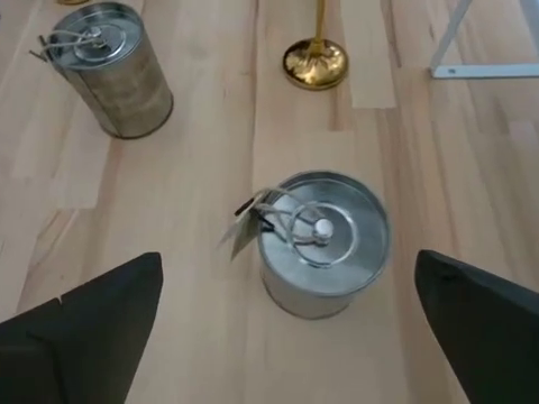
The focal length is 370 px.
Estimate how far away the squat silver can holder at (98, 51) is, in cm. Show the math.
Actual span ≈ 7.2 cm
Edges: (82, 97), (148, 40)
Span in pixels = sqrt((148 - 82)^2 + (97 - 40)^2) = 87 px
Distance = focal length * actual span / span in pixels = 370 * 7.2 / 87 = 30.6 cm
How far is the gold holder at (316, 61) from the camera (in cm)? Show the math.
Actual span ≈ 5.3 cm
Edges: (283, 61), (331, 41)
Span in pixels = sqrt((331 - 283)^2 + (61 - 41)^2) = 52 px
Distance = focal length * actual span / span in pixels = 370 * 5.3 / 52 = 37.7 cm
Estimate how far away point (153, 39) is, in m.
0.406
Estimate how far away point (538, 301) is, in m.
0.074
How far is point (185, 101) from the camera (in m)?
0.366
